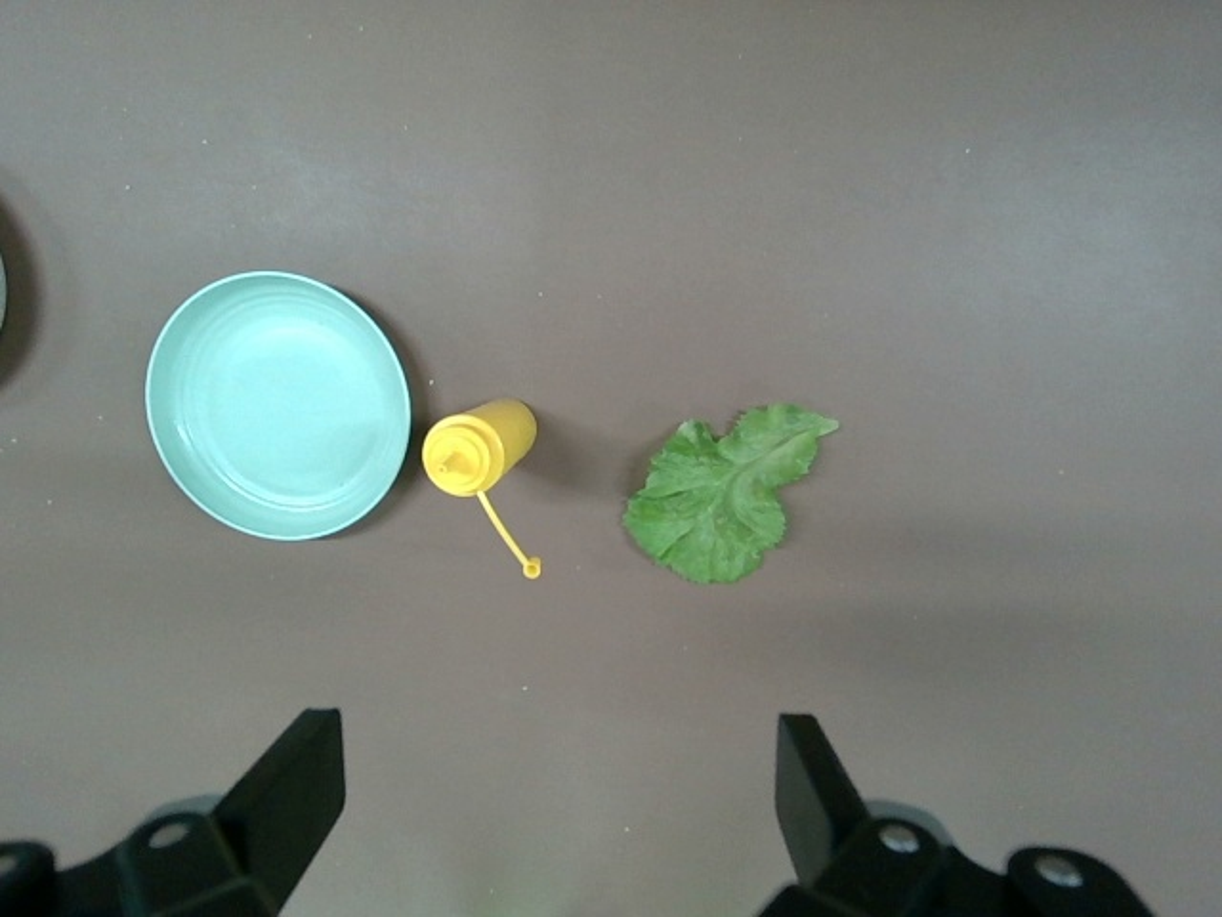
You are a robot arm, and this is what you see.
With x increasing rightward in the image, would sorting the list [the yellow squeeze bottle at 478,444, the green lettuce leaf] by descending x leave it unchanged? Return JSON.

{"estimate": "no"}

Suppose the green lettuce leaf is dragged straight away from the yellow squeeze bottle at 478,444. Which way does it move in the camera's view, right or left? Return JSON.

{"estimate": "right"}

